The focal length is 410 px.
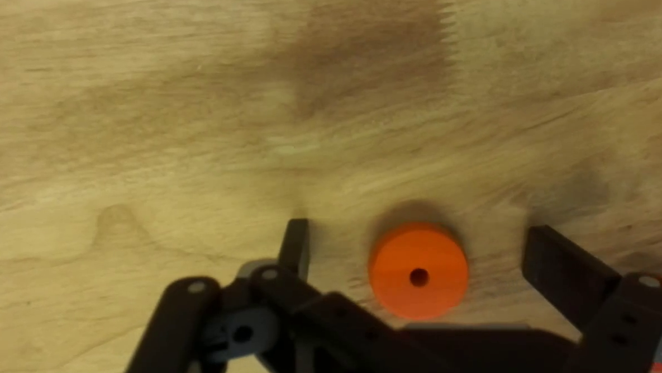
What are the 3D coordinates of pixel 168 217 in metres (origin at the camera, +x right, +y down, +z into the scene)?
(-0.063, 0.012, 0.161)

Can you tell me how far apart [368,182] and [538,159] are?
0.063m

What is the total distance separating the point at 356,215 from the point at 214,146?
0.195ft

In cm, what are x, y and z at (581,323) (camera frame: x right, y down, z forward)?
(7.7, 4.2, 12.4)

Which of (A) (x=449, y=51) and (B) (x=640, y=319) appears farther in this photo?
(A) (x=449, y=51)

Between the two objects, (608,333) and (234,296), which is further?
(234,296)

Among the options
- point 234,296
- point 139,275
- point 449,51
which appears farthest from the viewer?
point 139,275

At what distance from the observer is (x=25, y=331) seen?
175mm

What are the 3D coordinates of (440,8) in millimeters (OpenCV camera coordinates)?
(38, -61, 140)

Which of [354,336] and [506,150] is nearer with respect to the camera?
[354,336]

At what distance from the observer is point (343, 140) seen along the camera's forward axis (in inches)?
5.95

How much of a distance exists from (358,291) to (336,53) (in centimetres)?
9.1

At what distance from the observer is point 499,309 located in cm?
16.1

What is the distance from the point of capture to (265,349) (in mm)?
116

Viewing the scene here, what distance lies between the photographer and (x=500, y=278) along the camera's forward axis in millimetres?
159

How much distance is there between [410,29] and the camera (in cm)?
14.2

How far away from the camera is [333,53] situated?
14.5 centimetres

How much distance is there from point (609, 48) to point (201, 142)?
0.149 metres

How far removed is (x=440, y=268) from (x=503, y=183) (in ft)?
0.130

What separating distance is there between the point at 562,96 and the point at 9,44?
7.85 inches

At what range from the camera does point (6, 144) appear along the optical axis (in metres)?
0.159

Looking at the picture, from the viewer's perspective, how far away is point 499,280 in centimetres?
15.9

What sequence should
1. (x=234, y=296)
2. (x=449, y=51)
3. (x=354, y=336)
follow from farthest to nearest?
(x=449, y=51), (x=234, y=296), (x=354, y=336)
